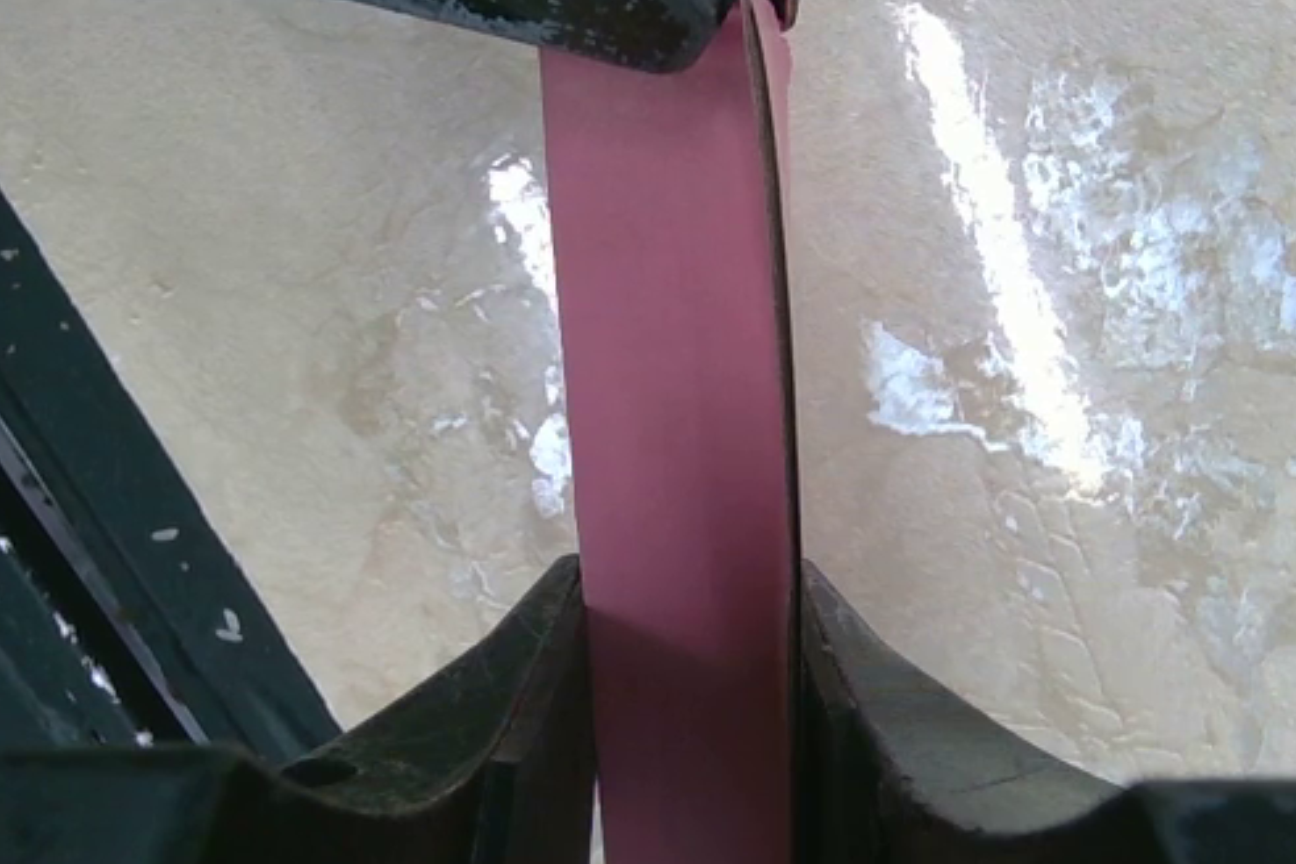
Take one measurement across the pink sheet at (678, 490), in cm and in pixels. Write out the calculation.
Real span ~ 2.4 cm
Opposite edges: (574, 492), (787, 489)
Span in the image = sqrt((787 - 574)**2 + (492 - 489)**2) = 213 px
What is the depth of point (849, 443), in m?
0.199
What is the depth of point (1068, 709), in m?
0.216
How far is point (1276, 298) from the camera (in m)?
0.186
